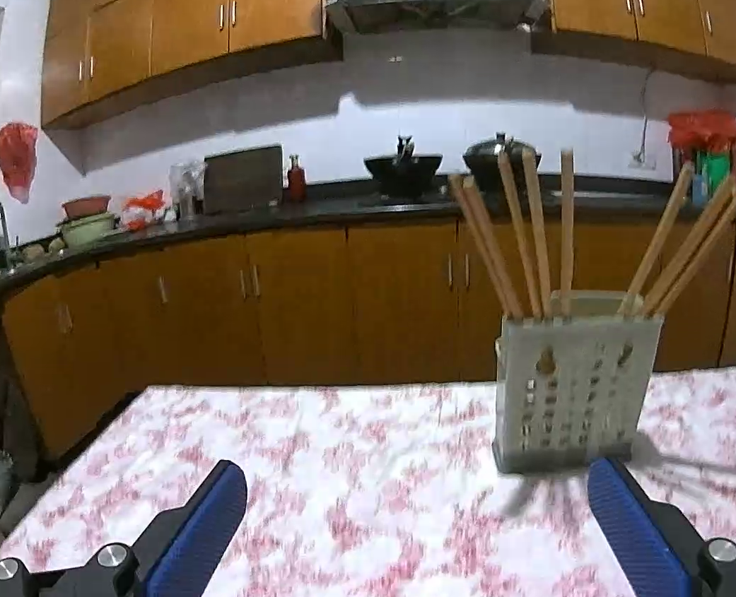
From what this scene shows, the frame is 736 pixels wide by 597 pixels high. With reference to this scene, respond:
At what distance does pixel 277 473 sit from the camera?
1.229ft

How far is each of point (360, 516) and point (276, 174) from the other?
75.41 inches

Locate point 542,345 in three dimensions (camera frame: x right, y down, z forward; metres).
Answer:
(0.128, 0.033, 0.302)

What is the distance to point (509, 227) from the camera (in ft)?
4.724

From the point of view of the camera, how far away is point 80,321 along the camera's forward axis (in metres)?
1.541

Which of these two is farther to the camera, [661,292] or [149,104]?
[149,104]

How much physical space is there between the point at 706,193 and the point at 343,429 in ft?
6.535

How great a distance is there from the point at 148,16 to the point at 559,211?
201.3cm

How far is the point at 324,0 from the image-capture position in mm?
1473

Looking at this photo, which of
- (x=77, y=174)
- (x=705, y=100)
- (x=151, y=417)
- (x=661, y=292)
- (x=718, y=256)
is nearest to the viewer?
(x=661, y=292)

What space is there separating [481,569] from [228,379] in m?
1.645

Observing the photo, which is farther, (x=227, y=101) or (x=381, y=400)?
(x=227, y=101)

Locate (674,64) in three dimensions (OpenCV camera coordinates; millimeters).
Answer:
(1427, -1199, 1505)

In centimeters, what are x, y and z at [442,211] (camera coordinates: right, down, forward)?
(25.0, -29.9, 145.5)

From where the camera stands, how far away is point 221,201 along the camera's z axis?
205.3 centimetres

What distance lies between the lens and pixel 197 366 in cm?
174.8

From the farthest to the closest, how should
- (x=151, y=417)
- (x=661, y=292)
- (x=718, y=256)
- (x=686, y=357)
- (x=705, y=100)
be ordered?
1. (x=705, y=100)
2. (x=686, y=357)
3. (x=718, y=256)
4. (x=151, y=417)
5. (x=661, y=292)

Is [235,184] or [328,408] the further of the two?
[235,184]

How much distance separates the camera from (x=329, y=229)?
1522mm

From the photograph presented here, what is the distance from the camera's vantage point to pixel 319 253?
154.9cm

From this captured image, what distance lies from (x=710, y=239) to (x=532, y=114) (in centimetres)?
185.3

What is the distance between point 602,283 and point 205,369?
1.623 metres

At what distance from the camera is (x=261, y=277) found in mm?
1599
